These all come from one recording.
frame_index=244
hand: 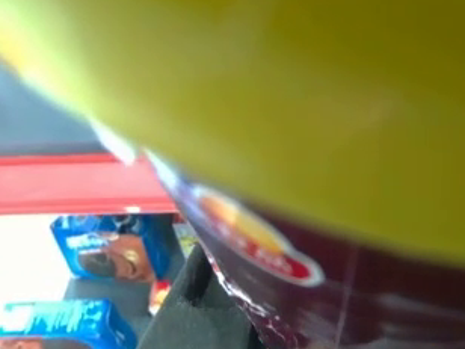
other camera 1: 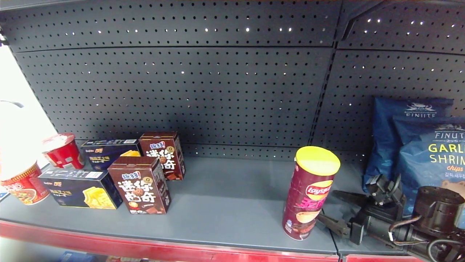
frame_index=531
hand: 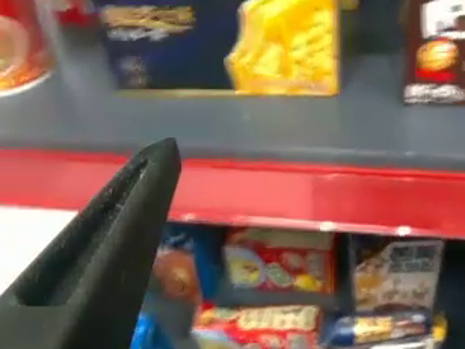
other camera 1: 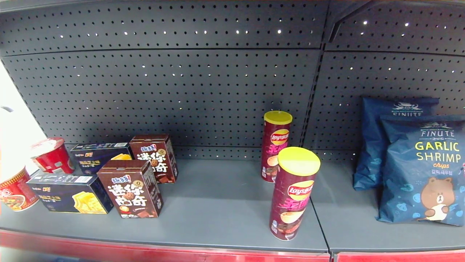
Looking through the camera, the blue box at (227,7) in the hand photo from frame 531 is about 302 mm away.
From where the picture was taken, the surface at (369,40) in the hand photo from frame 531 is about 382 mm away.
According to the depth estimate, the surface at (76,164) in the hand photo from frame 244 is 331 mm from the camera.
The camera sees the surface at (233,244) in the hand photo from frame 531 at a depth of 639 mm.
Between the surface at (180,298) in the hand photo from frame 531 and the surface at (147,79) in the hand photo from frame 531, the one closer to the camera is the surface at (147,79) in the hand photo from frame 531.
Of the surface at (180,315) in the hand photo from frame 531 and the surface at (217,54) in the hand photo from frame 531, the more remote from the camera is the surface at (180,315) in the hand photo from frame 531.
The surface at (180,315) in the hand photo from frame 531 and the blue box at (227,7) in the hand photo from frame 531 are 453 mm apart.
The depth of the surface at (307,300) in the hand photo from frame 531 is 650 mm.
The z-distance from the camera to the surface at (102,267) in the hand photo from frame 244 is 681 mm.
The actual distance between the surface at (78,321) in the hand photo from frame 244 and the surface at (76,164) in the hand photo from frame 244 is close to 319 mm.
